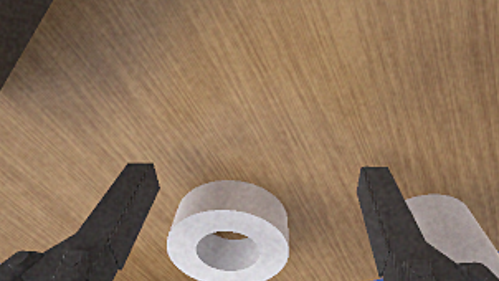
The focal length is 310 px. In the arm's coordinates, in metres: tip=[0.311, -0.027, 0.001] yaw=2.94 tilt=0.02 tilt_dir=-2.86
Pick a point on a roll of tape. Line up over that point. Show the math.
Roll of tape: pixel (223, 253)
Going straight down, the gripper lands at: (259, 144)
Gap right in the picture ≈ -0.021 m
Gap up in the picture ≈ -0.068 m
Picture right, in the arm's axes = (cos(yaw), sin(yaw)) = (cos(2.94), sin(2.94)) = (-0.980, 0.200)
Picture up, in the arm's axes = (-sin(yaw), cos(yaw)) = (-0.200, -0.980)
Move = gap right × picture right + gap up × picture up = -0.021 × (-0.980, 0.200) + (-0.068) × (-0.200, -0.980) = (0.034, 0.062) m
Goal = tip + move = (0.311, -0.027) + (0.034, 0.062) = (0.345, 0.035) m
Length of the move = √(0.034² + 0.062²) = 0.071 m
Lined up to begin with (within 0.02 m)? 0.071 ≥ 0.02, so no
